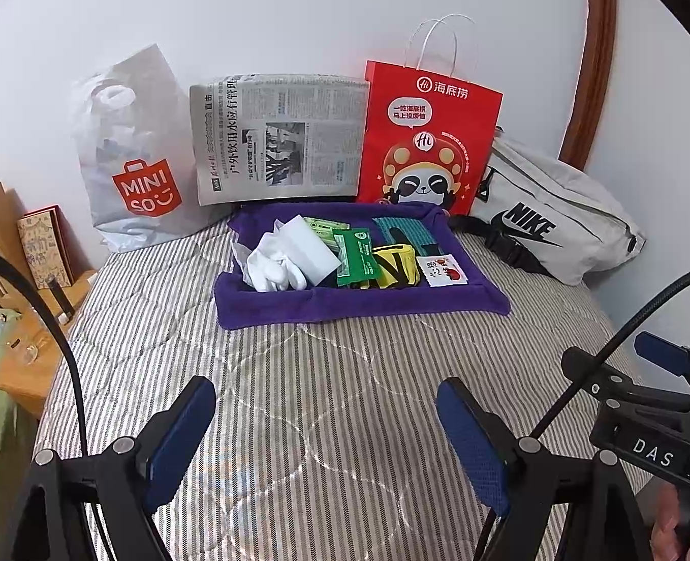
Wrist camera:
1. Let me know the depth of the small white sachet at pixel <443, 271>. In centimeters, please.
42.7cm.
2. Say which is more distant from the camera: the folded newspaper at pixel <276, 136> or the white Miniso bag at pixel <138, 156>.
The folded newspaper is the farther one.
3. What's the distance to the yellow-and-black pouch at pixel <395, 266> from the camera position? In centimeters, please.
Roughly 41.9cm from the viewpoint.
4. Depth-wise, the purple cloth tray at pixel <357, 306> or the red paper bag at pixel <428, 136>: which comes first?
The purple cloth tray is closer to the camera.
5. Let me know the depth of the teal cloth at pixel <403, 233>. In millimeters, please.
Its depth is about 477mm.
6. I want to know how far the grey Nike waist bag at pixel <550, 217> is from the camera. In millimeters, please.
It's about 462mm away.
